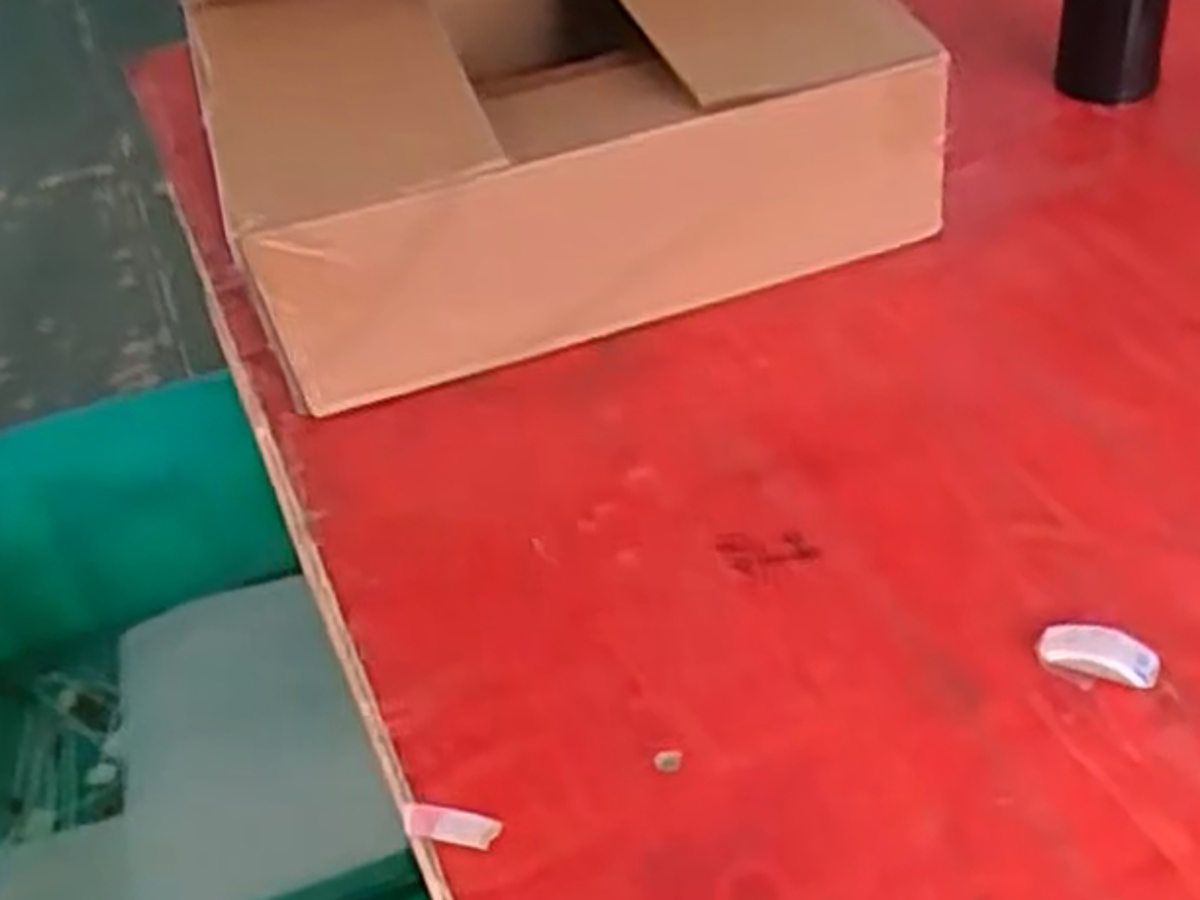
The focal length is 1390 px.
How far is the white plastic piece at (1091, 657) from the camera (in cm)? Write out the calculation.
Endpoints: (1037, 638), (1161, 668)
Physical size ≈ 5.0 cm
Size in the image = √((1161 − 1037)² + (668 − 638)²) = 128 px
Depth = focal length × physical size ÷ size in the image = 1390 × 5.0 ÷ 128 = 54.3 cm
